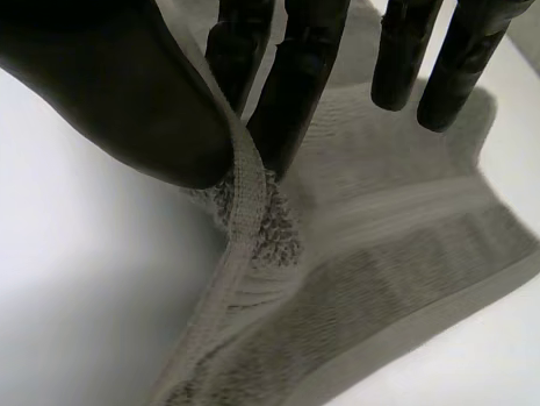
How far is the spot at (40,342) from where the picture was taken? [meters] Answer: 0.222
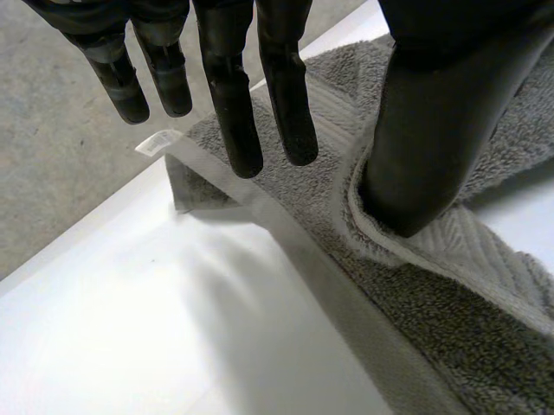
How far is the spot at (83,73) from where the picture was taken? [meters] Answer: 0.559
